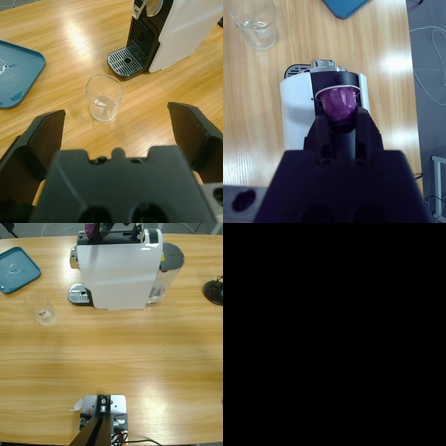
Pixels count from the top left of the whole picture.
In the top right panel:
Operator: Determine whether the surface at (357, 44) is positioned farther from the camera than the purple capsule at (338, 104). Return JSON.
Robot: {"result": true}
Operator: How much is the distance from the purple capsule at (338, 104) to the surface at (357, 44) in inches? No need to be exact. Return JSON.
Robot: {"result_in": 14}
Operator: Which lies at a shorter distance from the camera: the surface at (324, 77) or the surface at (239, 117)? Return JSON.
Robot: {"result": "surface at (324, 77)"}
